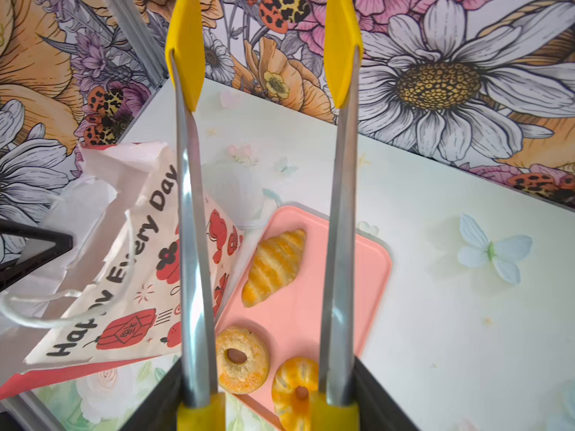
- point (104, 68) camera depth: 50cm
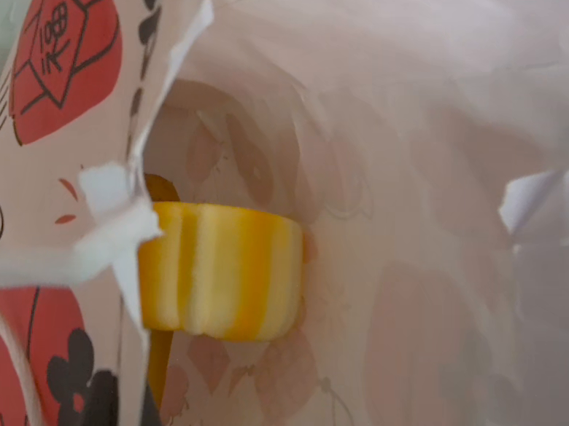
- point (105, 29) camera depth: 9cm
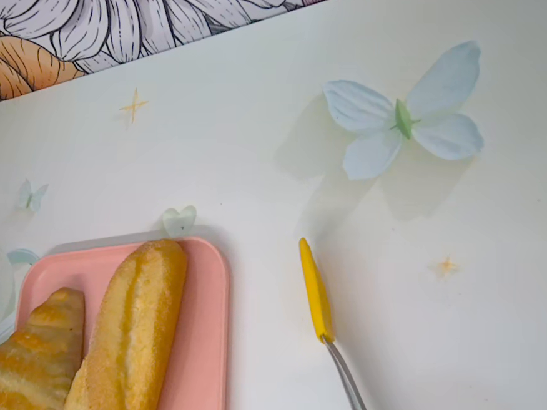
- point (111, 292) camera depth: 30cm
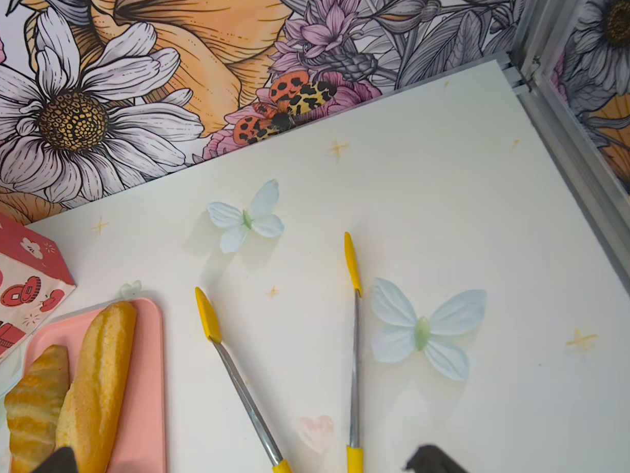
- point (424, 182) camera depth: 43cm
